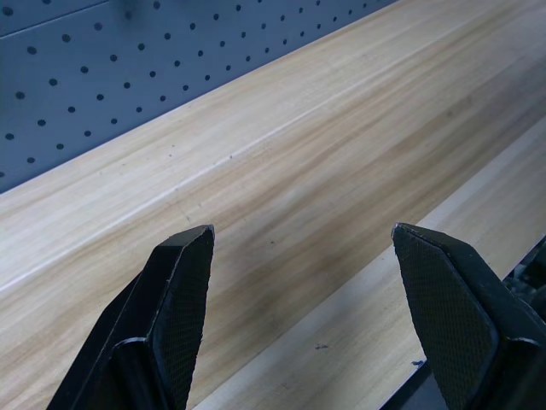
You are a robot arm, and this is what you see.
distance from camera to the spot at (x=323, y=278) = 19.6 cm
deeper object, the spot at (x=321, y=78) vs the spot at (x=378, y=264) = The spot at (x=321, y=78)
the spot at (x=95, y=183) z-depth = 26.9 cm
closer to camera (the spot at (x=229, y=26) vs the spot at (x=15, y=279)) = The spot at (x=15, y=279)
